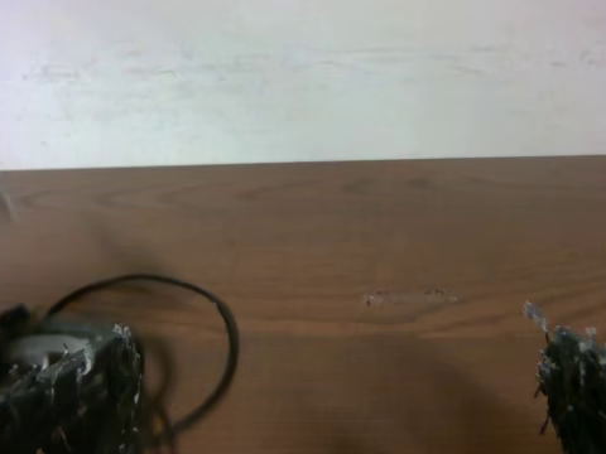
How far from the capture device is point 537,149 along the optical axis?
0.572 meters

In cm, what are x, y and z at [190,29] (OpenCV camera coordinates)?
(-14.6, -25.6, 53.8)

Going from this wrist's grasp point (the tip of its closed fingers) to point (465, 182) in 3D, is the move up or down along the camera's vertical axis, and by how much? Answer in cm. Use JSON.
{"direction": "up", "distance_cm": 9.3}

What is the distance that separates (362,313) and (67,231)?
0.363 meters

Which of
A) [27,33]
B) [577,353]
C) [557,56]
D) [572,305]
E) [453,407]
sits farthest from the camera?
[27,33]

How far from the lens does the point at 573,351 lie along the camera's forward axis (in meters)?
0.080

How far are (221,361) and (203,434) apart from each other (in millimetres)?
56

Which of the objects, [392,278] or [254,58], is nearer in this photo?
[392,278]

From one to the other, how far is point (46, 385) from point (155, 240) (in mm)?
401

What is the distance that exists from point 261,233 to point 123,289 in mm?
146

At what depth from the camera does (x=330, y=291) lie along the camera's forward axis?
1.185ft

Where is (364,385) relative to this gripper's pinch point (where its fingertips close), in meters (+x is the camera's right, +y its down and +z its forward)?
(0.036, 0.073, 0.182)

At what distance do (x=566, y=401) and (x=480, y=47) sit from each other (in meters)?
0.538

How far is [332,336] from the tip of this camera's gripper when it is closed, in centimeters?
22.9

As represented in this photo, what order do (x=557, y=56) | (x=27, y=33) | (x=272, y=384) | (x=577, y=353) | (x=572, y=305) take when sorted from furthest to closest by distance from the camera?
(x=27, y=33), (x=557, y=56), (x=572, y=305), (x=272, y=384), (x=577, y=353)

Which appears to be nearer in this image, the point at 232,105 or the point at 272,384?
the point at 272,384

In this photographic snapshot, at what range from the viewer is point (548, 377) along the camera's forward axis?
8.9cm

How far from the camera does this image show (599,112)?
1.769 ft

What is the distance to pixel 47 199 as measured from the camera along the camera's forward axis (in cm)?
56.7

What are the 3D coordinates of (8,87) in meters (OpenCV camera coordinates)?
(-0.415, -0.197, 0.601)

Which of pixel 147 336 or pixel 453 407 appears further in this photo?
pixel 147 336

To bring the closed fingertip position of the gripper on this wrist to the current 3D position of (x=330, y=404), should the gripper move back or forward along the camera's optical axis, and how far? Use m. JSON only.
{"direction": "forward", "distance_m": 0.173}

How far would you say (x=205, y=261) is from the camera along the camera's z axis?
41.7 centimetres

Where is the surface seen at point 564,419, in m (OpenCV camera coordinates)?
(0.055, 0.041, 0.082)

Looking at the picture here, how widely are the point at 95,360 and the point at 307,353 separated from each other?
0.772 ft

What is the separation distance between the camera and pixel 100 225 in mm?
498

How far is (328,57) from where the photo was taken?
21.18 inches
